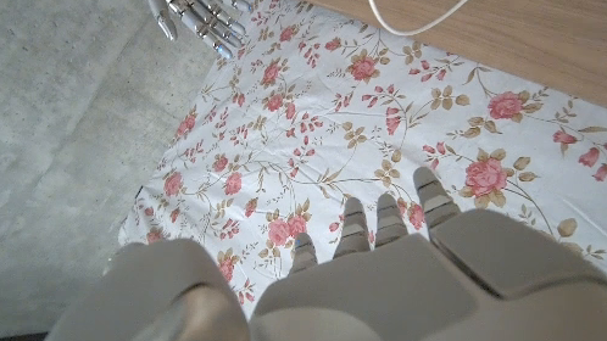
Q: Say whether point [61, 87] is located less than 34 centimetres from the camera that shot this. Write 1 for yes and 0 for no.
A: 0
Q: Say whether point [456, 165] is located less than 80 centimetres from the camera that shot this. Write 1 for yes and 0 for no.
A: 1
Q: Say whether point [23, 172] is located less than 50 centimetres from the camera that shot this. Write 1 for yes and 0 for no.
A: 0
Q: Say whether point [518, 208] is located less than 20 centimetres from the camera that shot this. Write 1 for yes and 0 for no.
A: 0
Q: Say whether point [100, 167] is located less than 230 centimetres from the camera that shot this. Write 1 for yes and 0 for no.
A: 1
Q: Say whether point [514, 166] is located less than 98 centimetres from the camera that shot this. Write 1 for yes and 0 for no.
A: 1
